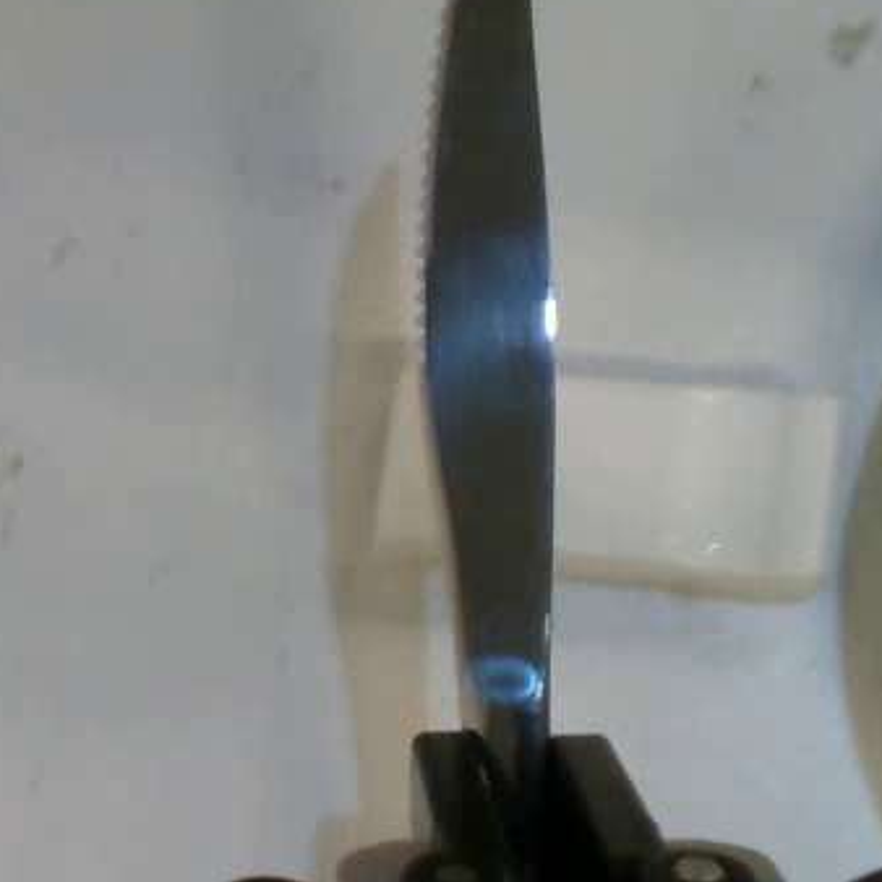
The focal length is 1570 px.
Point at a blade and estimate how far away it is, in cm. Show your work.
Position in the image: (489, 309)
Opposite edges: (426, 366), (551, 366)
Size in the image = 551 − 426 = 125 px
True size ≈ 1.4 cm
Depth = focal length × true size ÷ size in the image = 1570 × 1.4 ÷ 125 = 17.6 cm
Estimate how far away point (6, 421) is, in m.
0.31
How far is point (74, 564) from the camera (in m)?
0.30
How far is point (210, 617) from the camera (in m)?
0.29
